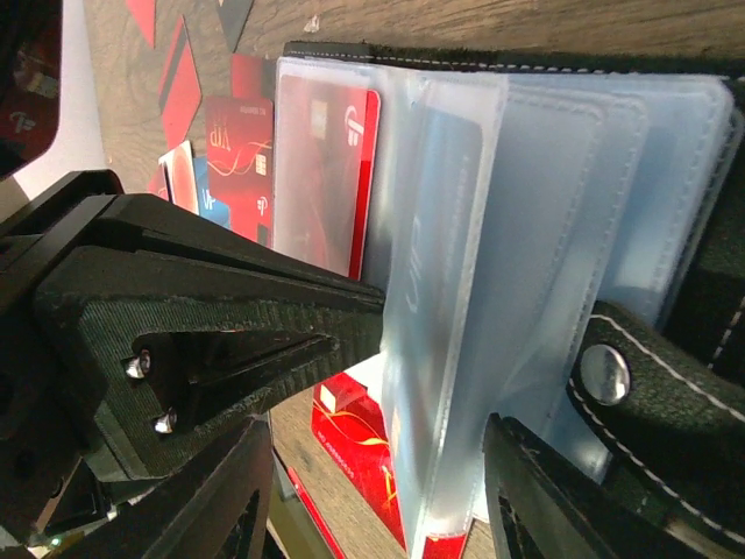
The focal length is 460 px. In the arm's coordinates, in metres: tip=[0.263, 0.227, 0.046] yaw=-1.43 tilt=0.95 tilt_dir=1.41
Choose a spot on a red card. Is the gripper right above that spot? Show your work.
Red card: at (361, 467)
Where the gripper would land: (425, 424)
Gap right in the picture ≈ -0.058 m
Gap up in the picture ≈ -0.050 m
Picture right, in the arm's axes = (cos(yaw), sin(yaw)) = (cos(-1.43), sin(-1.43)) = (0.140, -0.990)
Picture up, in the arm's axes = (-sin(yaw), cos(yaw)) = (0.990, 0.140)
Move = gap right × picture right + gap up × picture up = -0.058 × (0.140, -0.990) + (-0.050) × (0.990, 0.140) = (-0.058, 0.050) m
Goal = tip + move = (0.263, 0.227) + (-0.058, 0.050) = (0.205, 0.277) m
Length of the move = √((-0.058)² + 0.050²) = 0.077 m
Lined up (within 0.02 m)? 0.077 ≥ 0.02, so no
